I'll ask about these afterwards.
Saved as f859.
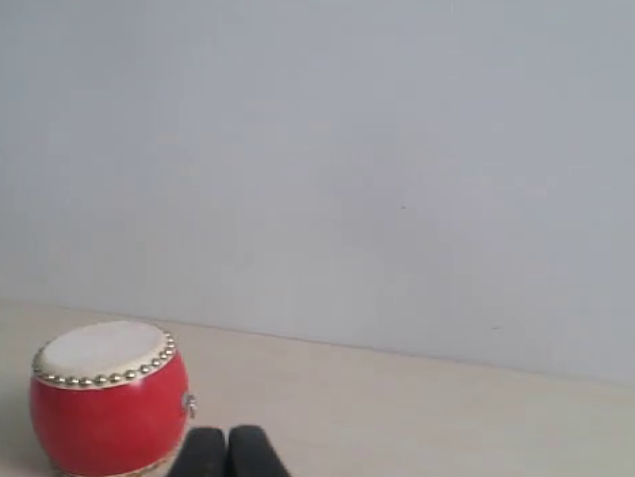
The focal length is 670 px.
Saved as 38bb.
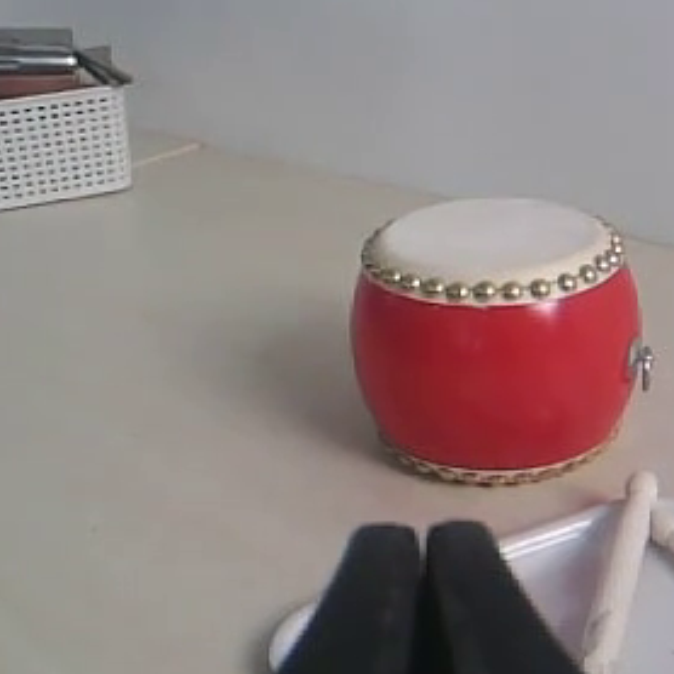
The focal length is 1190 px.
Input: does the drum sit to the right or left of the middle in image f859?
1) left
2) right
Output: 1)
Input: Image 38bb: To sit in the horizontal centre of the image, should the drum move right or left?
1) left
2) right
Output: 1)
